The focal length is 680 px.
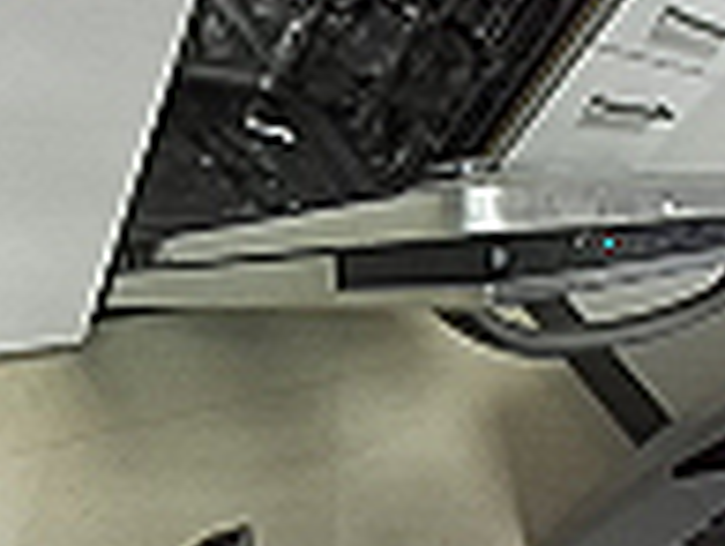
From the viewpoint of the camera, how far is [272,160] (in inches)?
46.06

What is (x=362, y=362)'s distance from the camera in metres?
1.304

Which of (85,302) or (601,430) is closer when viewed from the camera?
(85,302)

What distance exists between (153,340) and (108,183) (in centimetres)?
46.2

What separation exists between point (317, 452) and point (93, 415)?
35.4 centimetres

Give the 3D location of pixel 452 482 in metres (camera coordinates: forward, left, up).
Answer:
(1.209, -0.159, -0.372)

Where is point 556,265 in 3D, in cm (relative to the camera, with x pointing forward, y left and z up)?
(47.6, -13.6, 0.5)

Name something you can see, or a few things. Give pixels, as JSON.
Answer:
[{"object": "racks", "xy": [340, 48]}]

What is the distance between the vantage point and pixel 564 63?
96.7cm

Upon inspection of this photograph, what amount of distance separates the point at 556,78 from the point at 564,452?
2.606 ft

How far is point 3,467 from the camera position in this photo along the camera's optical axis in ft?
2.811

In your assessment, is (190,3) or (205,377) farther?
(205,377)

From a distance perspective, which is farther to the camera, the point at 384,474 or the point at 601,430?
the point at 601,430

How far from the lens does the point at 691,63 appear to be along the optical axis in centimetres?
116.3

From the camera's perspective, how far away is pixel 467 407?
135.7 centimetres

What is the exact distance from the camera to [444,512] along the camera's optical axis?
3.794 ft

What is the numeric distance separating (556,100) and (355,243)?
609mm

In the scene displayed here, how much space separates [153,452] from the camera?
0.964 metres
